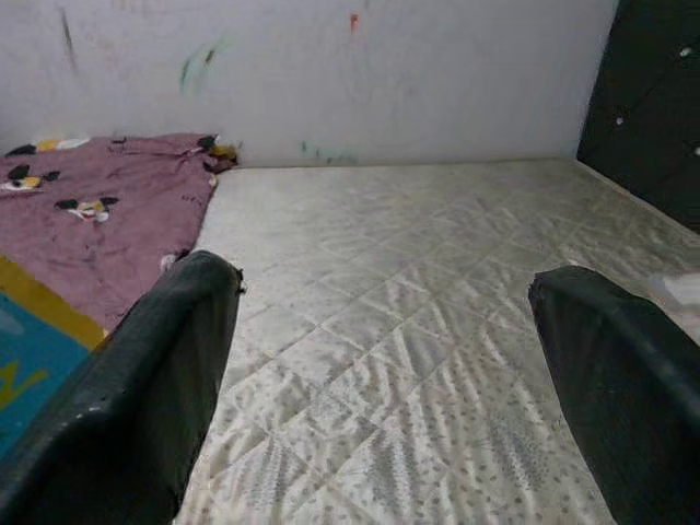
camera-nearest of the surface at (47, 143) and the surface at (678, 54)	The surface at (678, 54).
the surface at (183, 140) distance from viewpoint	1.26 m.
the surface at (225, 92) z-depth	1.24 m.
the surface at (57, 151) or the surface at (291, 340) nearer camera	The surface at (291, 340).
Euclidean distance the surface at (47, 143) to the surface at (57, 151)	0.06 m.
camera range to the surface at (327, 177)	1.27 m.
